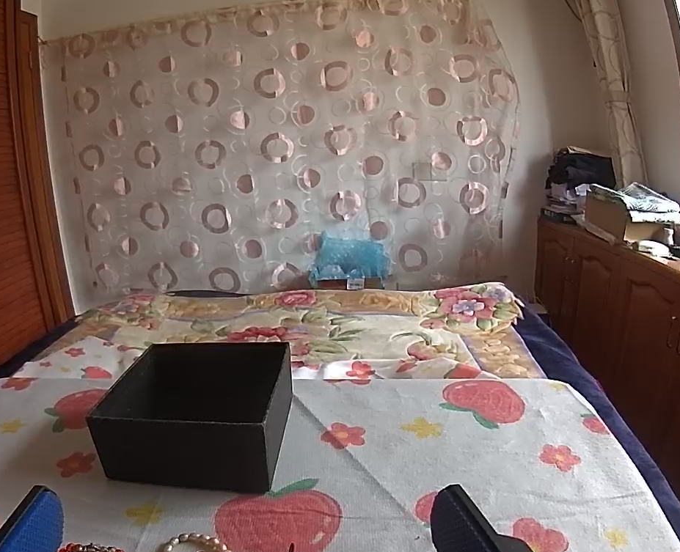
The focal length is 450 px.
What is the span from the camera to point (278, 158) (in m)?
2.12

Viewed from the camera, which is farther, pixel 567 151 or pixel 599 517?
pixel 567 151

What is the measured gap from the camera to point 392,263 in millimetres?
2240

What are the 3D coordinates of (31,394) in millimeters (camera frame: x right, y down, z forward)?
(-336, 120, 400)

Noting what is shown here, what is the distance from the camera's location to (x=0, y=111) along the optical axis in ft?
3.37

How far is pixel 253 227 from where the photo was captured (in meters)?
2.19

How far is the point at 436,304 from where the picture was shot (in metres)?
1.45

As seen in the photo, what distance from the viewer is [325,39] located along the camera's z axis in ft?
6.49

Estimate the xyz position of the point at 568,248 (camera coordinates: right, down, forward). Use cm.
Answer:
(105.7, -17.2, 190.4)

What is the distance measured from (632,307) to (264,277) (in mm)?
1687

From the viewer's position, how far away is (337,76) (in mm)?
2027

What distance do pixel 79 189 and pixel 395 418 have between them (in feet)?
7.55

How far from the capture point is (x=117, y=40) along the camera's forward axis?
75.48 inches

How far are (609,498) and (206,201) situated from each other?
2137mm

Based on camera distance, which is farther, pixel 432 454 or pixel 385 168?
pixel 385 168

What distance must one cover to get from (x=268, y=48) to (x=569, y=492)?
2.17 metres

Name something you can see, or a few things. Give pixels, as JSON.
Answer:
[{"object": "open black box", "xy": [196, 418]}]

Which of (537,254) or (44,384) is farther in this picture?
(537,254)
